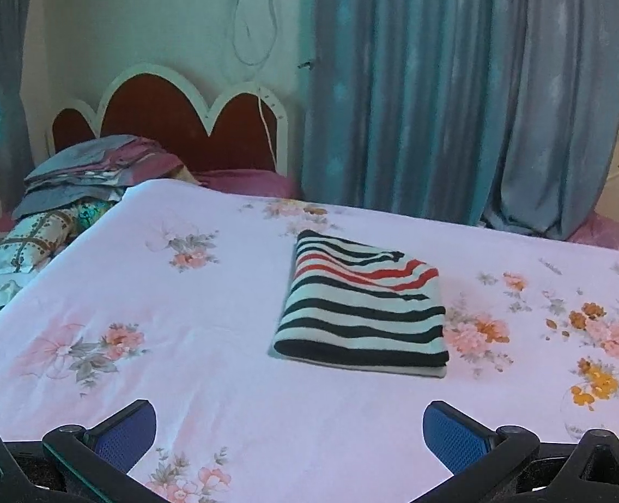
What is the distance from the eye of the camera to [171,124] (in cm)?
194.4

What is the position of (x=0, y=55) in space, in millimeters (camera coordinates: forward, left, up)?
(1459, 1544, 1085)

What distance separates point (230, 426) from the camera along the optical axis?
351 millimetres

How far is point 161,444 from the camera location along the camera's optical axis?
1.055 feet

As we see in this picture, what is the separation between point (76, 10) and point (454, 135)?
2157mm

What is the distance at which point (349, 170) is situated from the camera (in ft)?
6.234

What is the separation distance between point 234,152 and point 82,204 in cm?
83.0

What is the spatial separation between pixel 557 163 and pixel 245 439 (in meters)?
1.919

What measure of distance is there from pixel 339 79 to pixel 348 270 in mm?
1410

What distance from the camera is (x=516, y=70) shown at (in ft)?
5.081

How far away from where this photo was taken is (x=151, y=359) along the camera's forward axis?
42.3cm

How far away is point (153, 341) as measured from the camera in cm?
45.1

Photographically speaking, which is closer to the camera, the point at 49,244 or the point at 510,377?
the point at 510,377

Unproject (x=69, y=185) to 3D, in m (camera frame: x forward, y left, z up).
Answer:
(1.397, 0.936, 0.290)

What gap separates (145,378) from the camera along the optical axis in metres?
0.395

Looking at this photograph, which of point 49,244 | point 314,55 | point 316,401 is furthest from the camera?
point 314,55

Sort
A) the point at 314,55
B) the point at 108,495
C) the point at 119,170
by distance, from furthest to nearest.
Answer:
1. the point at 314,55
2. the point at 119,170
3. the point at 108,495

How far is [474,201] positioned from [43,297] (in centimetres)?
183.9

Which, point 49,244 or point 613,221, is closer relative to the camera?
point 49,244

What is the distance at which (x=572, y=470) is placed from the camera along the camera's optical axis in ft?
0.206

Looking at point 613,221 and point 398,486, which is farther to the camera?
point 613,221

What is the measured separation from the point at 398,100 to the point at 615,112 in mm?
1097

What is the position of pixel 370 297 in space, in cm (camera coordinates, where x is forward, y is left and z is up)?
(54.4, -8.2, -6.1)
